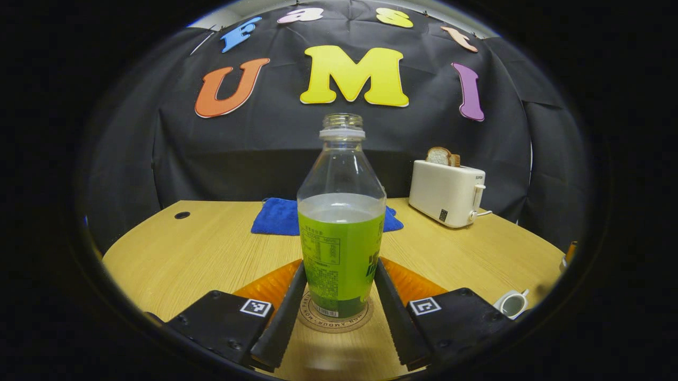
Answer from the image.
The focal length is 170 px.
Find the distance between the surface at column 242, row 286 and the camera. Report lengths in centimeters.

16 cm

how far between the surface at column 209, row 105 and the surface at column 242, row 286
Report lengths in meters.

0.59 m

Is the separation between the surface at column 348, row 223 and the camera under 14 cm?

yes

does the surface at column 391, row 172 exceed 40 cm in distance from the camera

yes

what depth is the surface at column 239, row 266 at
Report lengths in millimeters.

193 mm

